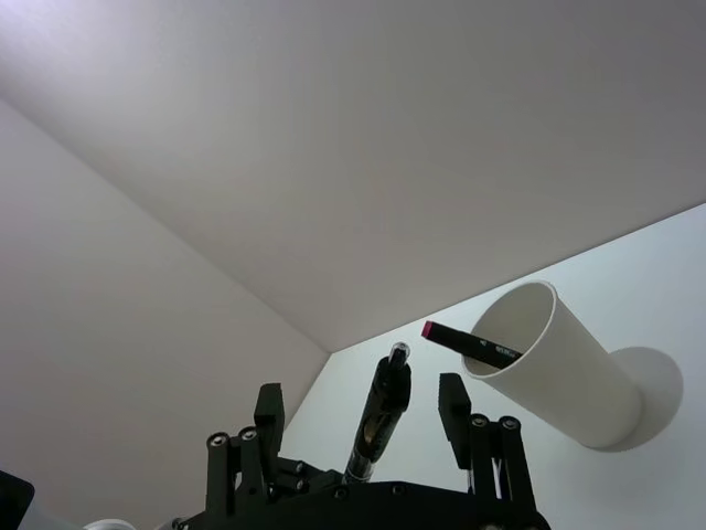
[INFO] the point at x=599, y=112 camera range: 0.400 m.
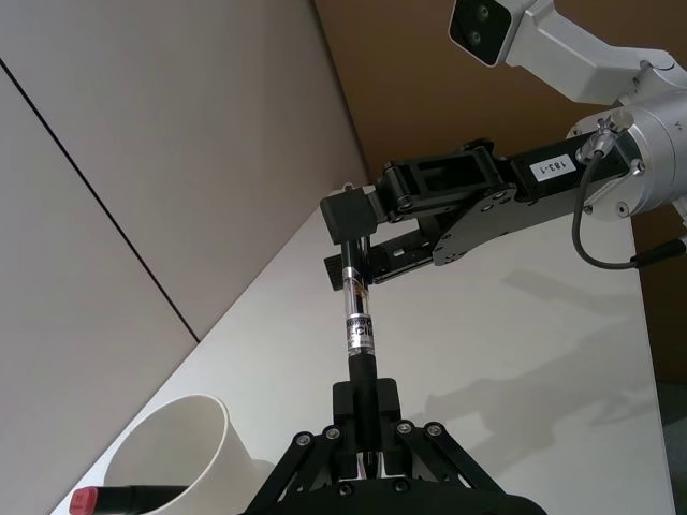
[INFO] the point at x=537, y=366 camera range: 0.399 m.
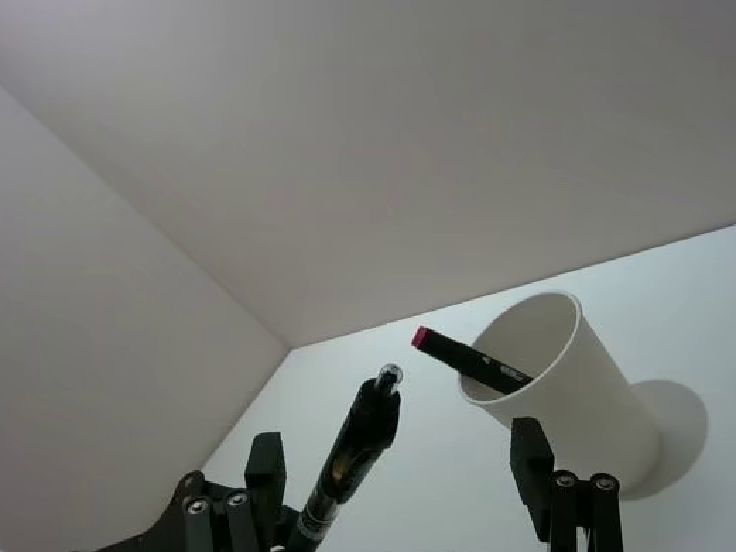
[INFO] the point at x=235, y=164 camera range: 0.757 m.
